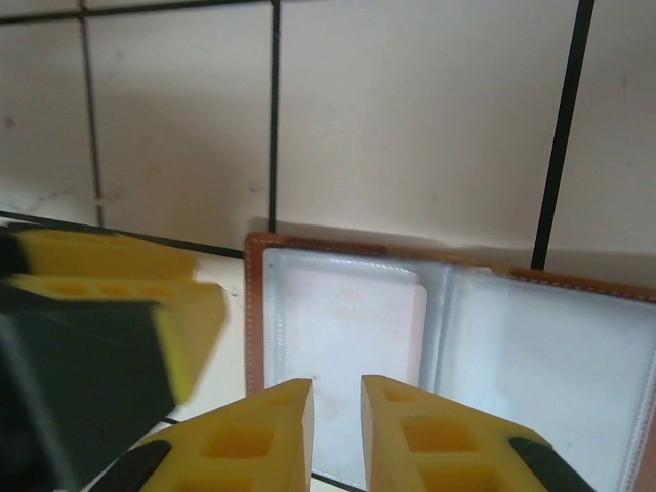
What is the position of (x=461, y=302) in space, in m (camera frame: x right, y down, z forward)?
(0.048, 0.019, 0.144)

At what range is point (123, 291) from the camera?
0.118 metres

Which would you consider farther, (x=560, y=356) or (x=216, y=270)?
(x=216, y=270)

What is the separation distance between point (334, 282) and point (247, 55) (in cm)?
9.4

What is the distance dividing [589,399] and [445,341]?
50mm

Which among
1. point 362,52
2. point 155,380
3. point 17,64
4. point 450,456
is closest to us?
point 450,456

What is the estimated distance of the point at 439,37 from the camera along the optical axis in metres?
0.129

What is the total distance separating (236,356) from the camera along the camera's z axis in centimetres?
19.0

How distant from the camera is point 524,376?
0.463 feet

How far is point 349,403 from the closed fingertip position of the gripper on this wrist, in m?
0.079

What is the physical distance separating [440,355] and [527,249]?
49 mm

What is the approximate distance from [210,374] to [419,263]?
119mm

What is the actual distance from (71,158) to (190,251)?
0.083m

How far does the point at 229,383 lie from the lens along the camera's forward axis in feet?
0.642

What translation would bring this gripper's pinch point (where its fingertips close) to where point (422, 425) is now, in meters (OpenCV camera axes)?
(0.014, -0.004, -0.023)

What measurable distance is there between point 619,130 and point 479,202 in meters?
0.043

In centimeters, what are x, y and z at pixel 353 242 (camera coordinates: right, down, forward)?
(1.0, -0.3, 15.6)

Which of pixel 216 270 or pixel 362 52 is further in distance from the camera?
pixel 216 270

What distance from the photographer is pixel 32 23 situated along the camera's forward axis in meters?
0.194

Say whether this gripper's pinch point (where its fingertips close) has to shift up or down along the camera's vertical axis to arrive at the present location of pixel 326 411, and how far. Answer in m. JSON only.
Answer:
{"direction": "down", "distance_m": 0.034}

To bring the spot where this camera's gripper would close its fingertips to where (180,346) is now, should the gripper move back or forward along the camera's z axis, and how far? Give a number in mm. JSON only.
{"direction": "forward", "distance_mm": 27}

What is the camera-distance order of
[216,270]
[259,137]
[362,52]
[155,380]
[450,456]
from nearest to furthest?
[450,456]
[155,380]
[362,52]
[259,137]
[216,270]

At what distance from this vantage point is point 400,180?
144mm

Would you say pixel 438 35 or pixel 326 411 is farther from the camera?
pixel 326 411

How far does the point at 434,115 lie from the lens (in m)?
0.135

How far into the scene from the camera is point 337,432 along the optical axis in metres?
0.174

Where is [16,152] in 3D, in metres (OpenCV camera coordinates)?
(-0.169, -0.053, 0.218)
